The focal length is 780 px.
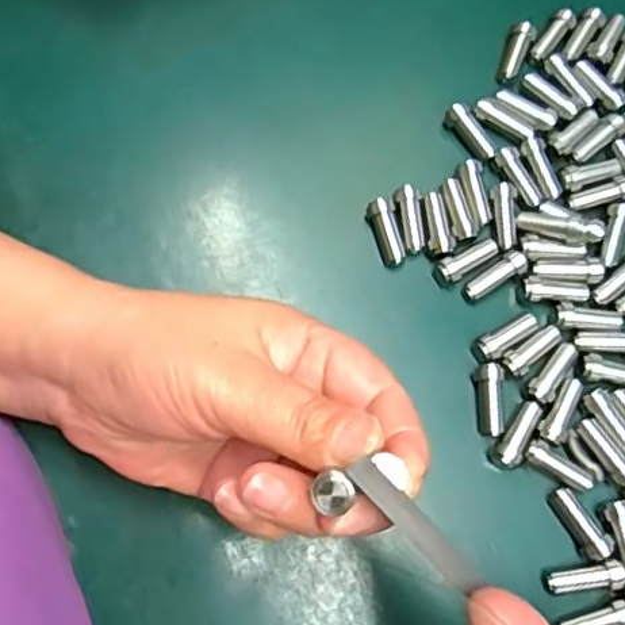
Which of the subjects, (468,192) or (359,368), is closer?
(359,368)

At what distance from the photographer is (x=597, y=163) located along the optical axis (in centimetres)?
32.6

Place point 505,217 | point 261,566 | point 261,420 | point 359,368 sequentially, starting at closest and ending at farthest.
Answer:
point 261,420, point 359,368, point 261,566, point 505,217

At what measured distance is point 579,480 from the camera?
29.2cm

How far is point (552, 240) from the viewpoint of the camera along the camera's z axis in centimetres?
31.3

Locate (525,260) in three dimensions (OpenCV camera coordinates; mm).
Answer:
(85, -21, 311)

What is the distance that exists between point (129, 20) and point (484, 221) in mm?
178

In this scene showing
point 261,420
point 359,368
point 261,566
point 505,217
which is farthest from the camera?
point 505,217

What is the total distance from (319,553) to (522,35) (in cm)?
23.1

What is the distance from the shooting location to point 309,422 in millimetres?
213

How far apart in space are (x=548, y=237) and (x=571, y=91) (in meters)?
0.069

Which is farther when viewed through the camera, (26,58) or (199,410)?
(26,58)

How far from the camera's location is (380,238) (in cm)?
31.1

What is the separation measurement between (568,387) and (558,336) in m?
0.020

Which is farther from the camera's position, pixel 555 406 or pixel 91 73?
pixel 91 73

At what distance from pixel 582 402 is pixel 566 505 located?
39 millimetres

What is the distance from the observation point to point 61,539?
277 mm

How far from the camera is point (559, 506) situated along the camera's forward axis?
0.960 ft

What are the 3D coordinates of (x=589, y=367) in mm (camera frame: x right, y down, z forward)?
(106, 21, 303)

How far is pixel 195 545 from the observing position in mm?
280

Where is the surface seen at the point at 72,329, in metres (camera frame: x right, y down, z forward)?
(-0.073, 0.005, 0.234)

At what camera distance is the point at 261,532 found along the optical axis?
0.218 m

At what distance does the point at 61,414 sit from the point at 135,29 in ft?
0.596
